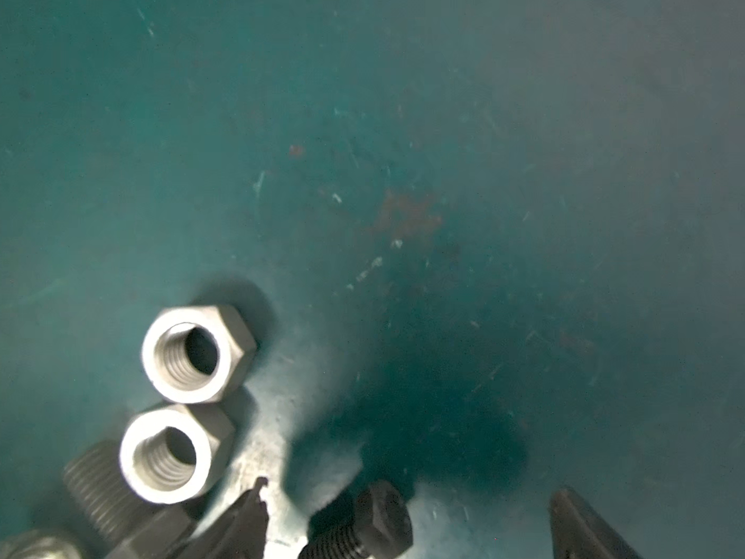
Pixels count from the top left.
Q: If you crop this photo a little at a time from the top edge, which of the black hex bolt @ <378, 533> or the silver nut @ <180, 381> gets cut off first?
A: the silver nut
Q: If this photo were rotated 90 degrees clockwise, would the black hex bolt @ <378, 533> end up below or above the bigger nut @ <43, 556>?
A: below
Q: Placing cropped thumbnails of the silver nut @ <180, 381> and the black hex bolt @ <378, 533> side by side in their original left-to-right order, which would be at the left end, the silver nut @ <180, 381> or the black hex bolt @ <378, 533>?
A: the silver nut
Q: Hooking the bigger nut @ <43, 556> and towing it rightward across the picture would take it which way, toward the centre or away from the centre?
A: toward the centre
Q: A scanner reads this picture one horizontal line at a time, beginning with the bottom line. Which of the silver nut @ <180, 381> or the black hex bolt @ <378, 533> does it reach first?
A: the black hex bolt
